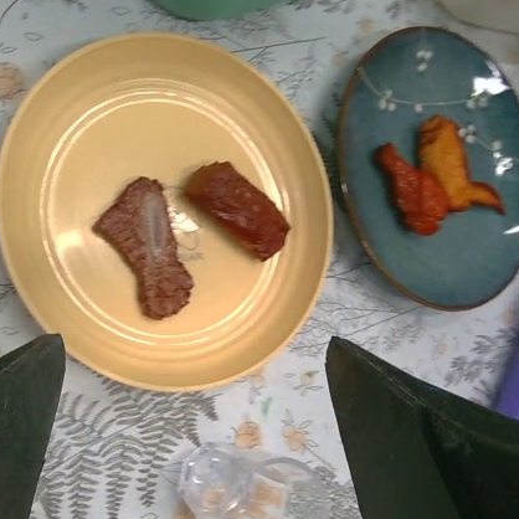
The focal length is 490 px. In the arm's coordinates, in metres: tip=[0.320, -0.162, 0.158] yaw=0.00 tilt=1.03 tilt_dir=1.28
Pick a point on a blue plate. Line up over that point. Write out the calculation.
Blue plate: at (396, 112)
Where the gripper would land: (98, 341)
Error right in the picture ≈ 0.218 m
Error up in the picture ≈ 0.170 m
Picture right, in the arm's axes = (cos(yaw), sin(yaw)) = (cos(0.00), sin(0.00)) = (1.000, 0.000)
Picture up, in the arm's axes = (-sin(yaw), cos(yaw)) = (0.000, 1.000)
Move = error right × picture right + error up × picture up = 0.218 × (1.000, 0.000) + 0.170 × (0.000, 1.000) = (0.218, 0.170) m
Target = tip + move = (0.320, -0.162) + (0.218, 0.170) = (0.538, 0.008) m
Distance to move = √(0.218² + 0.170²) = 0.276 m
Lined up before the move (within 0.02 m)? 0.276 ≥ 0.02, so no
